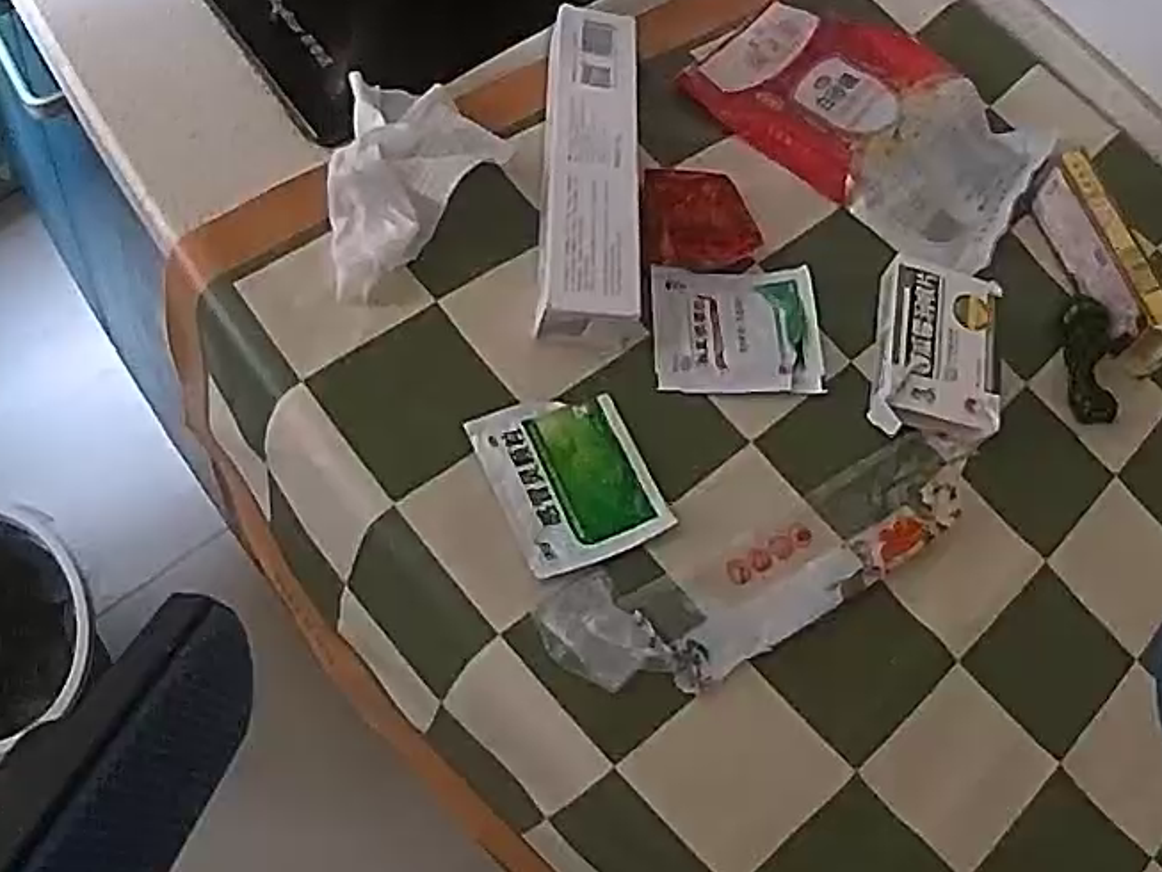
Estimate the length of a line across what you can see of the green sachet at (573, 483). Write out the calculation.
True span: about 8.3 cm
Edge pixels: (532, 402), (611, 558)
Span in the image = sqrt((611 - 532)^2 + (558 - 402)^2) = 175 px
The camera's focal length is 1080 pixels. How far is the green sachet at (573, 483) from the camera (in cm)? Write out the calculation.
Depth = focal length * true span / span in the image = 1080 * 8.3 / 175 = 51.2 cm
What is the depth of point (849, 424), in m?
0.555
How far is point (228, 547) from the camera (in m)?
1.106
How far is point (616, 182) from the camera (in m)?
0.562
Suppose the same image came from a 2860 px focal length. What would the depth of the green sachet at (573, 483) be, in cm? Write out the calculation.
Depth = focal length * true span / span in the image = 2860 * 8.3 / 175 = 135.6 cm
